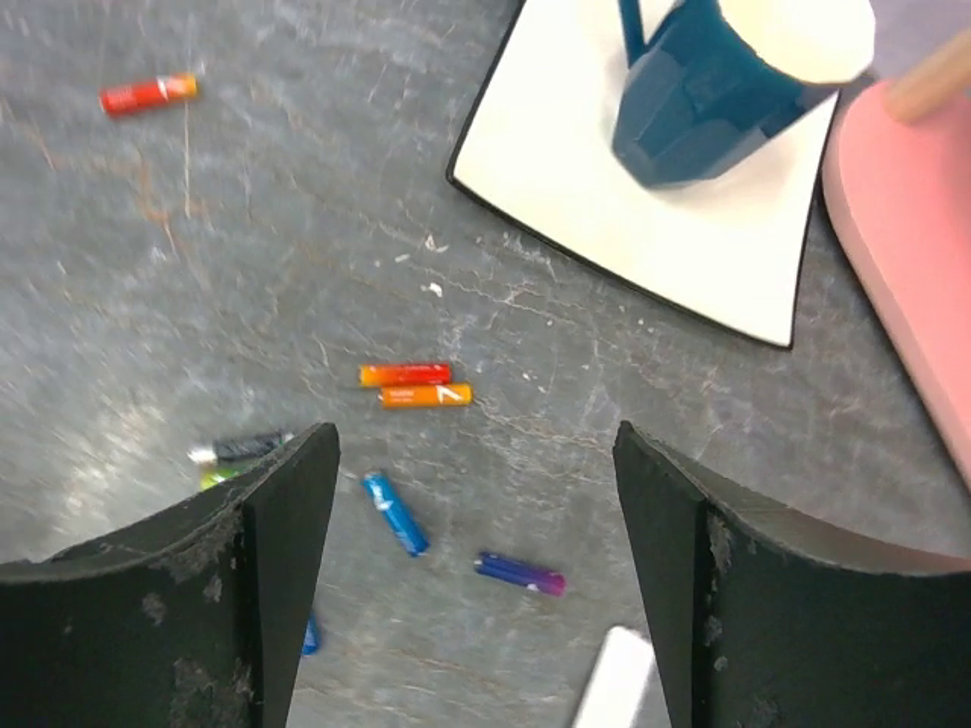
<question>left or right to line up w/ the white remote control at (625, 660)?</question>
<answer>Right</answer>
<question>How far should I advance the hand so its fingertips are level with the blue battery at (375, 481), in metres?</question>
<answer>0.049 metres</answer>
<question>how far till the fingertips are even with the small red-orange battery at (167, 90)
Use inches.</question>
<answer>7.9 inches</answer>
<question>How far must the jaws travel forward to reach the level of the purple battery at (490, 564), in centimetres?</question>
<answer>2.1 centimetres</answer>
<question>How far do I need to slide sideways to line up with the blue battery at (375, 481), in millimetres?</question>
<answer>45 millimetres to the left</answer>
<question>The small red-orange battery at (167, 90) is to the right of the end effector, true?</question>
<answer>No</answer>
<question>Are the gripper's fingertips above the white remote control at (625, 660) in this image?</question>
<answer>Yes</answer>
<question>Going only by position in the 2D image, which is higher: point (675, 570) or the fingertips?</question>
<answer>The fingertips</answer>
